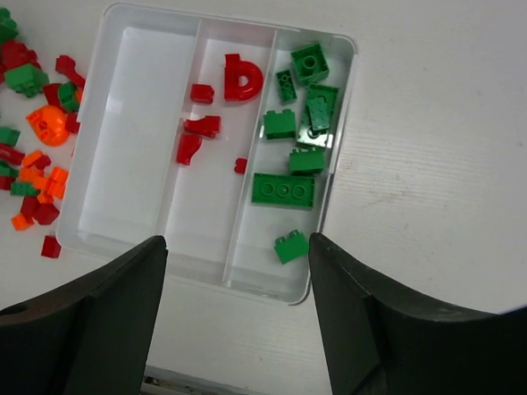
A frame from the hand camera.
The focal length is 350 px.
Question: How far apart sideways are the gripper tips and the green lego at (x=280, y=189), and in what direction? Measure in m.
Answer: 0.038m right

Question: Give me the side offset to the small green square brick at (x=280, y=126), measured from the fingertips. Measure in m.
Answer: 0.036m right

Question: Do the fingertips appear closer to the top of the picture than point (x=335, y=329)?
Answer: yes

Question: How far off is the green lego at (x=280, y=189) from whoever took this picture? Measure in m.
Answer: 0.366m

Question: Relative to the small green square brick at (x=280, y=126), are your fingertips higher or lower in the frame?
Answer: lower

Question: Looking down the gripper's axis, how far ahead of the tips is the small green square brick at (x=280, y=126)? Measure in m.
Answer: 0.193m

